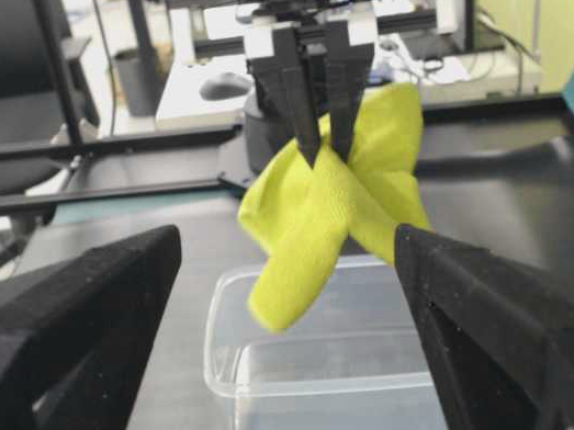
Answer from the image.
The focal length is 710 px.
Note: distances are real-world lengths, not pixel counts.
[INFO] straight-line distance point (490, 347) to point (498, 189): 26 in
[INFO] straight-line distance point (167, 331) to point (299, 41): 12 in
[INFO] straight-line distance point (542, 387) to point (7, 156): 35 in
